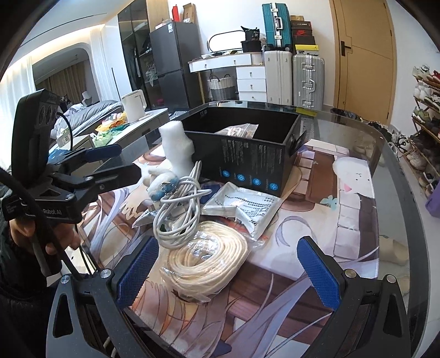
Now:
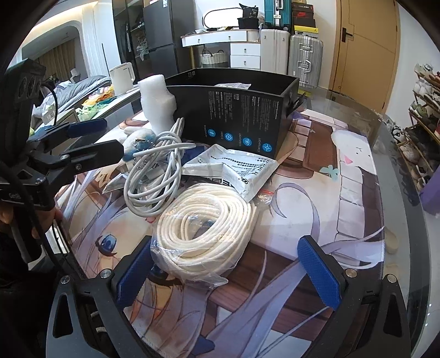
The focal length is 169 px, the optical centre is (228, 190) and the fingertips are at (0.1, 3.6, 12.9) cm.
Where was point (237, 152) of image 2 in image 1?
[247, 192]
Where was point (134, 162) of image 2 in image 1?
[160, 203]
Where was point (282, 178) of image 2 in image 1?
[286, 212]
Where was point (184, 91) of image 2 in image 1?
[200, 137]
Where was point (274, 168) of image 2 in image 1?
[278, 205]
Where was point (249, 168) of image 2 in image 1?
[257, 208]
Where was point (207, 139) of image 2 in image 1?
[222, 178]
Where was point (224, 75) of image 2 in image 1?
[233, 115]
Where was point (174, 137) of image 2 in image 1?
[193, 181]
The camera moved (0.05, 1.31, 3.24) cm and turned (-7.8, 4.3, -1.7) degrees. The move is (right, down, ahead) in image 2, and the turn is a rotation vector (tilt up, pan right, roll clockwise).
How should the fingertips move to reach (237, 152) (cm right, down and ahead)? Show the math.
Same point in image 1: (247, 192)
Lens distortion: small
Corrected for the turn = (247, 192) rotated by (7.8, -4.3, 1.7) degrees = (235, 169)
Parallax in y = 169 - 152 = 17 px
Pixels from centre = 169 - 190 = -21 px
Depth = (focal length * move down - pixels from centre * move ahead) / parallax = (169 * 1.31 - (-21) * 3.24) / 17 = (221.39 - (-68.04)) / 17 = 289.43 / 17 = 17.0 cm
Right of the camera = (x - centre x) * depth / focal length = (237 - 228) * 17.0 / 169 = 0.9 cm
Down from the camera = (y - centre y) * depth / focal length = (152 - 190) * 17.0 / 169 = -3.8 cm
From the fingertips = (right, down, depth) - fingertips = (0.9, -3.8, 17.0) - (0.1, 3.6, 12.9) = (0.8, -7.4, 4.1) cm
Would the fingertips close on that exact spot? no
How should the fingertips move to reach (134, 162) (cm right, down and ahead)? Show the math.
Same point in image 1: (160, 203)
Lens distortion: too large to triangulate
Estimated depth ≈ 13.2 cm
Right of the camera ≈ -8.4 cm
Down from the camera ≈ -2.5 cm
From the fingertips = (right, down, depth) - fingertips = (-8.4, -2.5, 13.2) - (0.1, 3.6, 12.9) = (-8.5, -6.1, 0.3) cm
Would the fingertips close on that exact spot? no
